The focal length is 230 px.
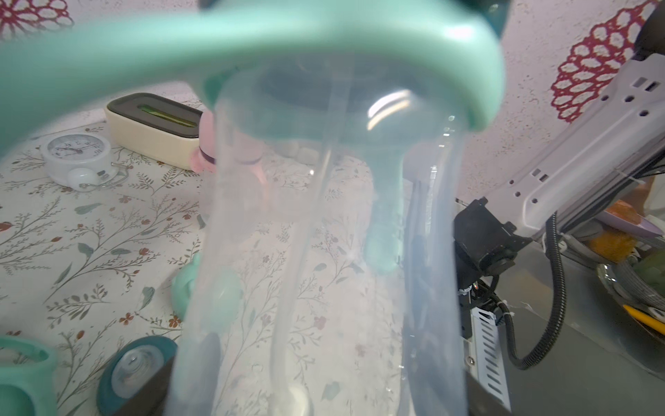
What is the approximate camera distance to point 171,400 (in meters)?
0.065

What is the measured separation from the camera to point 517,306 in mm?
415

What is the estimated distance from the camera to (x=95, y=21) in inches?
17.95

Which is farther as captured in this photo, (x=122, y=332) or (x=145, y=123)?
(x=145, y=123)

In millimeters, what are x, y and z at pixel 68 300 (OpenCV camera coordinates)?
(-277, 100, 259)

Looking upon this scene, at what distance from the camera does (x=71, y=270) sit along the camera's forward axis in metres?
0.280

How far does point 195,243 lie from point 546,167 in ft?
1.533

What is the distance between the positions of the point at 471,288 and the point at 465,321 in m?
0.054

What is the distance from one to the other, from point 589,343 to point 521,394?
0.738ft

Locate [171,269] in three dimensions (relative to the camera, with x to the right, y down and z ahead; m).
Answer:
(-0.193, 0.080, 0.312)

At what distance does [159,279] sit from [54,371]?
0.360ft

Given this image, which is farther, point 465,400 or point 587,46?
point 587,46

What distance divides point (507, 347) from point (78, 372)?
530 mm

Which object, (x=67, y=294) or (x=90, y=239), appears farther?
(x=90, y=239)

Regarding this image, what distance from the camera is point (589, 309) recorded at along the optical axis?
1.543 feet

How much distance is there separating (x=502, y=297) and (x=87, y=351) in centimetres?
59.6

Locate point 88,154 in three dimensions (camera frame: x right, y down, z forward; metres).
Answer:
(-0.355, -0.075, 0.361)

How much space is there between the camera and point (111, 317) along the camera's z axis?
25.9cm

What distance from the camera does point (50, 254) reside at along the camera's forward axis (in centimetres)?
28.5

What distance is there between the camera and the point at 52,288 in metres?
0.263

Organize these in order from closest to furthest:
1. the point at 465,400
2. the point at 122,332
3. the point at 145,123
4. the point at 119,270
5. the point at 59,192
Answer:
the point at 465,400
the point at 122,332
the point at 119,270
the point at 59,192
the point at 145,123

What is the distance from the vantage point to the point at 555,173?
0.856 feet

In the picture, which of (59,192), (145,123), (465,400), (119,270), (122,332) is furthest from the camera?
(145,123)
